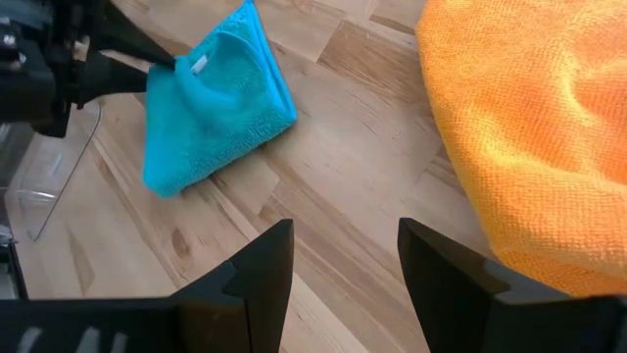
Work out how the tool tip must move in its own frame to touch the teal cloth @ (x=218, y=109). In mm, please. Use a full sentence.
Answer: For the jaws to reach the teal cloth, they need to travel 90mm to the left, 18mm up and 157mm forward.
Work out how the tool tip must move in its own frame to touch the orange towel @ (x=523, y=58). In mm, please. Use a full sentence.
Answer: For the jaws to reach the orange towel, they need to travel 84mm to the right, 56mm up and 62mm forward.
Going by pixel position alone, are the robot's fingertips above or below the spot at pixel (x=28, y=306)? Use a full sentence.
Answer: The robot's fingertips appear above the spot at pixel (x=28, y=306) in the picture.
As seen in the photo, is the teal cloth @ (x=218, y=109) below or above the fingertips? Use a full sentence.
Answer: The teal cloth @ (x=218, y=109) appears above the fingertips in the photo.
